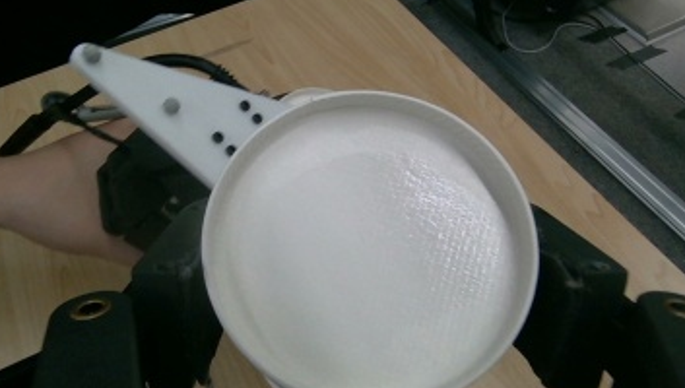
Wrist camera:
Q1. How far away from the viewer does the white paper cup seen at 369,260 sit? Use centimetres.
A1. Looks like 7.5 cm.

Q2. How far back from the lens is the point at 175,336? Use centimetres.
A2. Around 6.8 cm.

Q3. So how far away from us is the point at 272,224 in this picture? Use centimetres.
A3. The point at 272,224 sits about 7.6 cm away.

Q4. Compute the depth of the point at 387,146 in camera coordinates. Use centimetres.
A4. Close to 8.1 cm.

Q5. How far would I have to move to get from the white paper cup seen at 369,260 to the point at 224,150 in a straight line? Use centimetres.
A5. It's about 10.9 cm.

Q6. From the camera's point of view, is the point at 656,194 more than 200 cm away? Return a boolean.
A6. False

